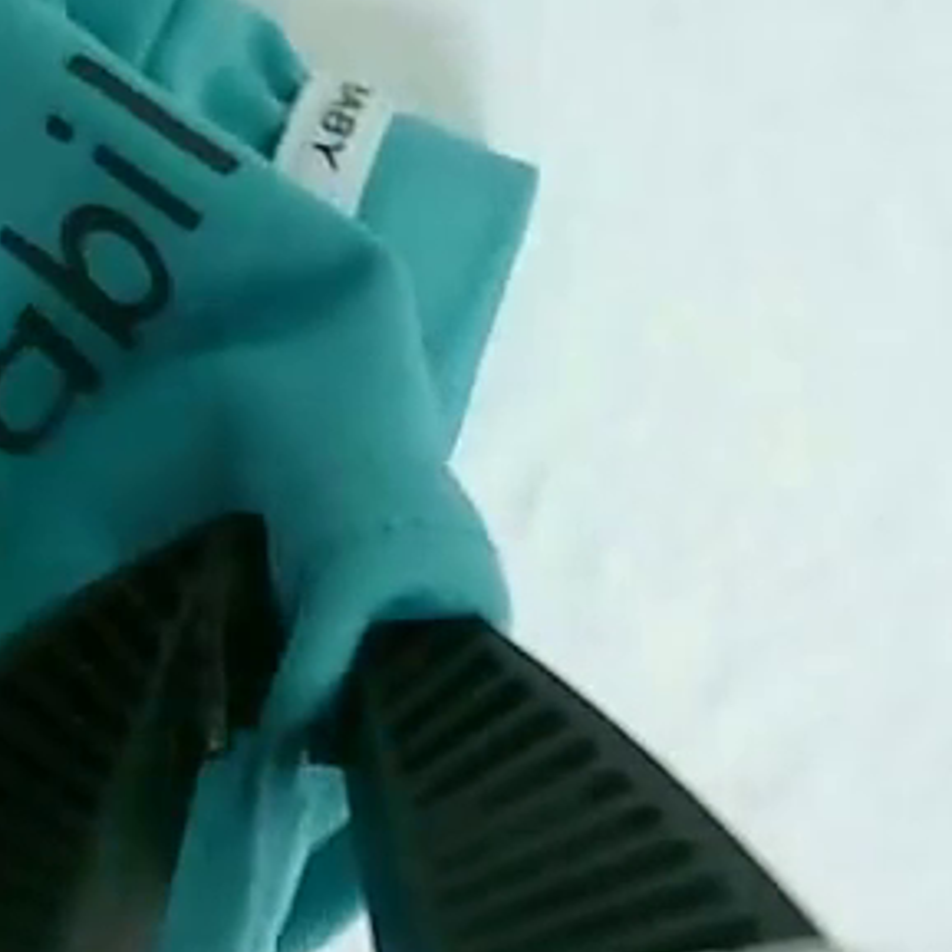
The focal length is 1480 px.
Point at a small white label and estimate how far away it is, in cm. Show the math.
Position in the image: (337, 133)
Edges: (286, 122), (375, 157)
Span in the image = √((375 − 286)² + (157 − 122)²) = 96 px
True span ≈ 1.0 cm
Depth = focal length × true span / span in the image = 1480 × 1.0 / 96 = 15.4 cm
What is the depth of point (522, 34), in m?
0.174
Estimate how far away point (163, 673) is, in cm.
11.0
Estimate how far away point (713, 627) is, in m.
0.192
